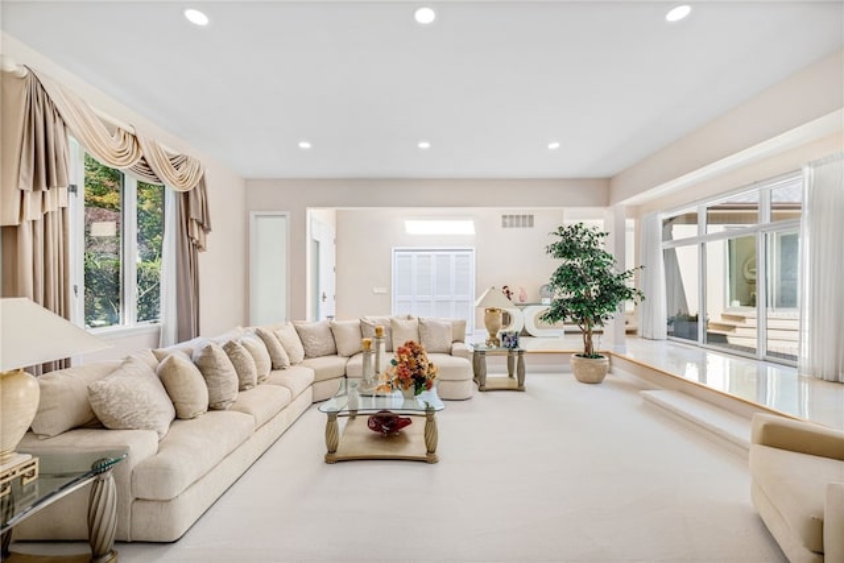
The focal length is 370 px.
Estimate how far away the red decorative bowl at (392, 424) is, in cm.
300.0
